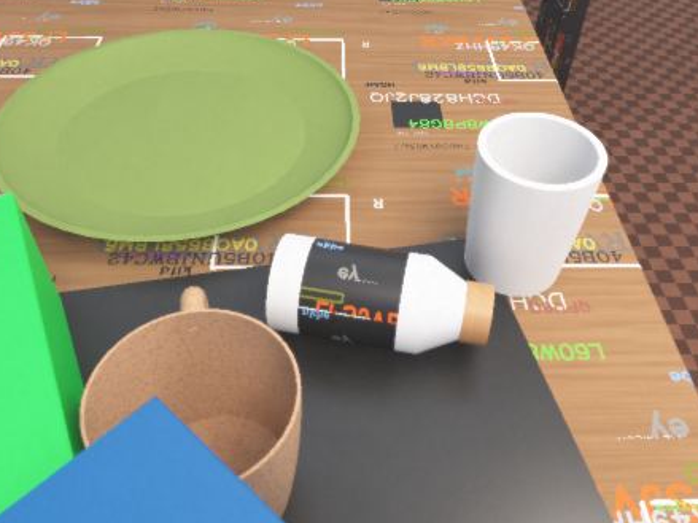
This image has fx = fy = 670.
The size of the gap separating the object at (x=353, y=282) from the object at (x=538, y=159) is 2.2 cm.
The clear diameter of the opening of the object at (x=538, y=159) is 5.5 cm.
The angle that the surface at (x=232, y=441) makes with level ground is 0 degrees.
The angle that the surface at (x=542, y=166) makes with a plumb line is 3 degrees.
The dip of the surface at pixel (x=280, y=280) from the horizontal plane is 40 degrees.
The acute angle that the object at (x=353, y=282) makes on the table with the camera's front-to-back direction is 79 degrees.
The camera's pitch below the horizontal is 47 degrees.
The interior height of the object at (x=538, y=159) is 7.3 cm.
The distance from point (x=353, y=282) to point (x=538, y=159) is 13.0 cm.
